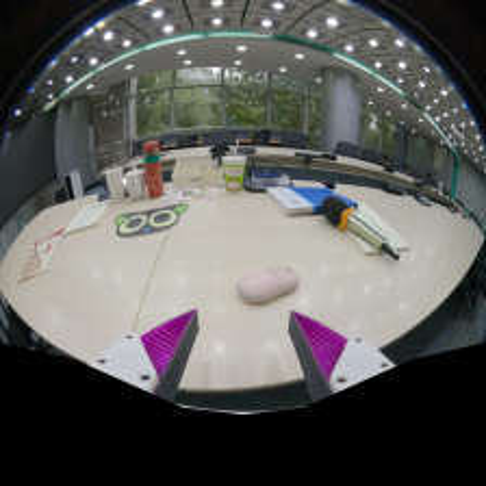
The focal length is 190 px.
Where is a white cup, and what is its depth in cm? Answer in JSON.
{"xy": [113, 176], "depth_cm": 58.3}
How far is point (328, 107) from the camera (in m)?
3.027
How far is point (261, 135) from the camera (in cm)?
264.7
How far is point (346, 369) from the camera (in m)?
0.067
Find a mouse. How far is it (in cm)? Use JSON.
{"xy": [265, 285], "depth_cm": 28.0}
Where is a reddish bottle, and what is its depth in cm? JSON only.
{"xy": [155, 181], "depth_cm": 63.1}
